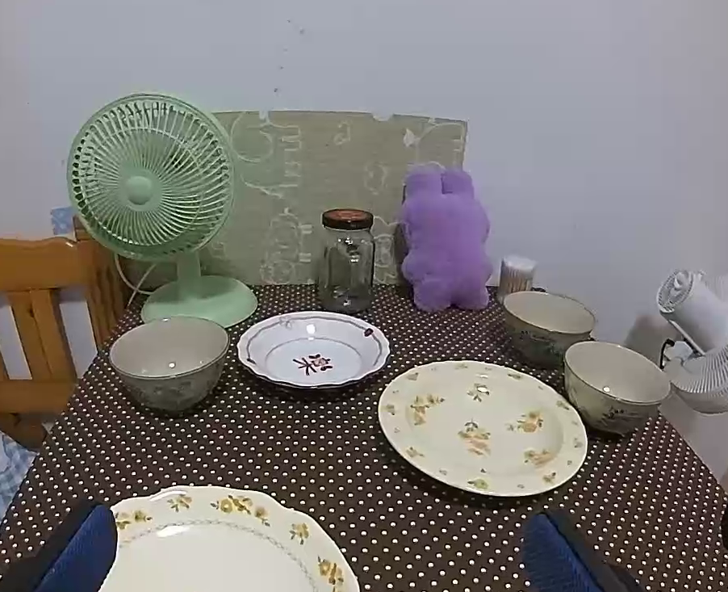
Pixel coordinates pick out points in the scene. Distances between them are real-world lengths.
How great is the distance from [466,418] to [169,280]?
52.7 cm

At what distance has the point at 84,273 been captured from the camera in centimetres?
71.5

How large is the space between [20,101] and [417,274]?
2.274 ft

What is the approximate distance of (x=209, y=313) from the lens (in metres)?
0.654

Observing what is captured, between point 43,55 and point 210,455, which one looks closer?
point 210,455

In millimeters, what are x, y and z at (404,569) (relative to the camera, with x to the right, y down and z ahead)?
(33, 197, 321)

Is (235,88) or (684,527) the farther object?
(235,88)

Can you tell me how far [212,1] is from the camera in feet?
2.027

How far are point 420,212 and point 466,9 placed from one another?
341 mm

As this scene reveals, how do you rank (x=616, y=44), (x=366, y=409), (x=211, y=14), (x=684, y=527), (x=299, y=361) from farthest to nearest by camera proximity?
(x=616, y=44) → (x=211, y=14) → (x=299, y=361) → (x=366, y=409) → (x=684, y=527)

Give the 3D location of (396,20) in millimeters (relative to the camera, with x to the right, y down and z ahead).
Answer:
(57, -420, 671)

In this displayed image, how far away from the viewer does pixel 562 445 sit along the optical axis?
415 millimetres

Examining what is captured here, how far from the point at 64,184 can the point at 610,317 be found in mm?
1040

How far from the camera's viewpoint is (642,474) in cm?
42.0

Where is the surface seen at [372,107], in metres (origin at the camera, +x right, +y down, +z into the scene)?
(0.017, -0.289, 0.723)

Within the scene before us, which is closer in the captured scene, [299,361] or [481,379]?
[481,379]

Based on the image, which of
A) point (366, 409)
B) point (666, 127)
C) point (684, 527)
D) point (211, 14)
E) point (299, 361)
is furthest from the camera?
point (666, 127)

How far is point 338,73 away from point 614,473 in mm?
639

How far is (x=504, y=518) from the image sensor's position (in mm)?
372

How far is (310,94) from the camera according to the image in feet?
2.304

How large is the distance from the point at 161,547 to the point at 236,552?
0.057 metres

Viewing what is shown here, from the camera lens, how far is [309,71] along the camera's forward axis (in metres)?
0.688

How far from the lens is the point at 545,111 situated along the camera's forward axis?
75.5 cm
